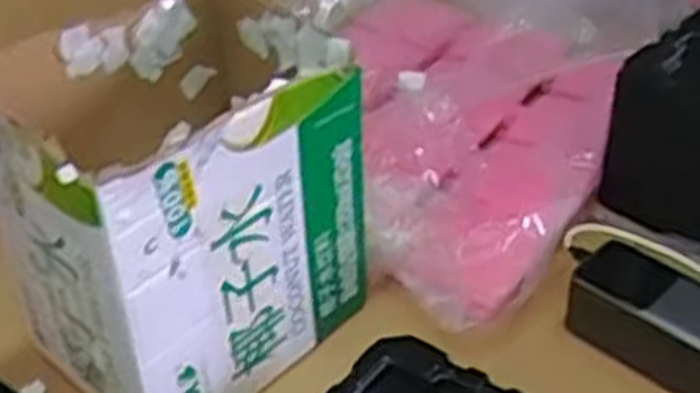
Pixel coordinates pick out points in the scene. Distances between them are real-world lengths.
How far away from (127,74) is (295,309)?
179 millimetres

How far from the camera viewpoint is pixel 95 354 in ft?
1.990

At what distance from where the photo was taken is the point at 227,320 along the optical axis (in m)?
0.615

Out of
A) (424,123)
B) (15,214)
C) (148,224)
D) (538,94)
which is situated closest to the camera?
(148,224)

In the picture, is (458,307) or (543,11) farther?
(543,11)

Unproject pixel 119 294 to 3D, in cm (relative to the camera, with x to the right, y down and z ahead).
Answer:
(-11.5, 4.9, 53.5)

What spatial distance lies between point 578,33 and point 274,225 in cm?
45.8

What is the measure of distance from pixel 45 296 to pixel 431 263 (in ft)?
0.818

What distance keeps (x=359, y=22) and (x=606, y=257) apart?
363 mm

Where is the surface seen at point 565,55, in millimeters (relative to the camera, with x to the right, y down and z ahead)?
(193, -126, 916)

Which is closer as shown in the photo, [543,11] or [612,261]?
[612,261]

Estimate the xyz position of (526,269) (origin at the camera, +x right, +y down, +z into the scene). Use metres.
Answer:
(0.114, 0.047, 0.668)

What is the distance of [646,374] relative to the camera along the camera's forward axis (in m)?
0.664

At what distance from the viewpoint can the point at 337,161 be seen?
0.629m

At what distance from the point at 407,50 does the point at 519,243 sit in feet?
1.121

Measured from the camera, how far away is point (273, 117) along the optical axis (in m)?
0.562

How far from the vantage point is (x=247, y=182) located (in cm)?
57.3

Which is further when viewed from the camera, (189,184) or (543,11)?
(543,11)

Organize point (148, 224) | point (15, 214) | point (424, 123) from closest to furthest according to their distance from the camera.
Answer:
point (148, 224) → point (15, 214) → point (424, 123)

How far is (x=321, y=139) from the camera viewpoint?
2.010ft

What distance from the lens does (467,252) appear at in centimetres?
67.3

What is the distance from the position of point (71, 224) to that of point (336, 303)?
8.24 inches

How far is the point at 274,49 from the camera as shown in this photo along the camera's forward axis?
2.130ft
